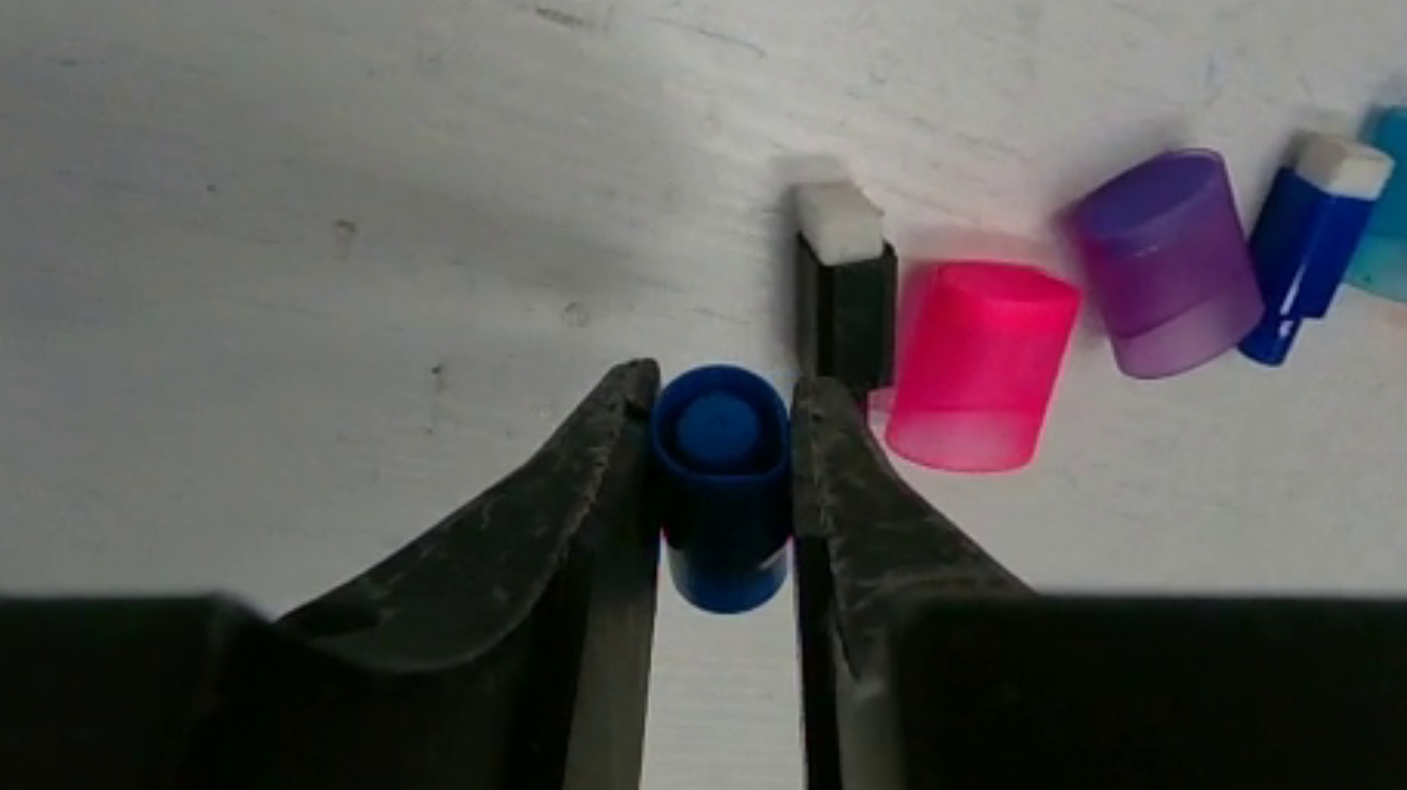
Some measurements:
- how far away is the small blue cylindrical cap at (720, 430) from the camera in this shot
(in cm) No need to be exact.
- 12 cm, roughly.
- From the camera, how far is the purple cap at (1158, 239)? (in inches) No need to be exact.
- 7 in or so.
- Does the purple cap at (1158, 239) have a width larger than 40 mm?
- No.
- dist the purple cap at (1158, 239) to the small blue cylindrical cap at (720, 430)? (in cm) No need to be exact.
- Best guess: 9 cm.
